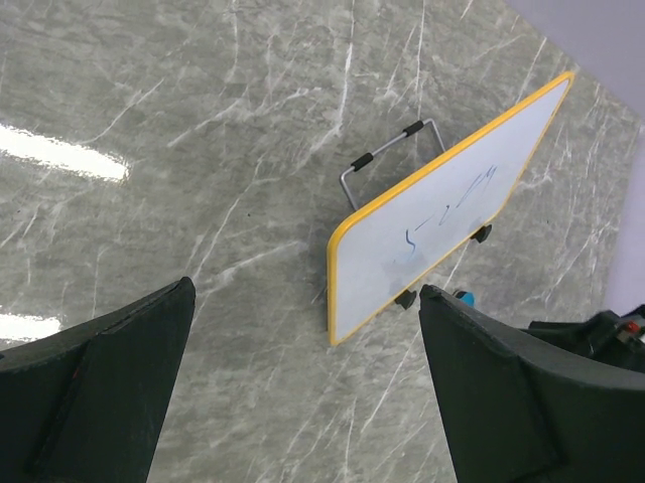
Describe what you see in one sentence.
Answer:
Beyond two dark gripper fingers, a small whiteboard with a yellow border, blue pen marks and a metal stand rests on a grey marble-patterned surface, with a partly hidden blue object and a black object nearby.
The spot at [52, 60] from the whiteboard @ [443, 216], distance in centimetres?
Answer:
35.5 cm
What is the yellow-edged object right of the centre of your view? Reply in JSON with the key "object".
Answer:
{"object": "whiteboard"}
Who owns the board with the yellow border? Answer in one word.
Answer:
Unknown
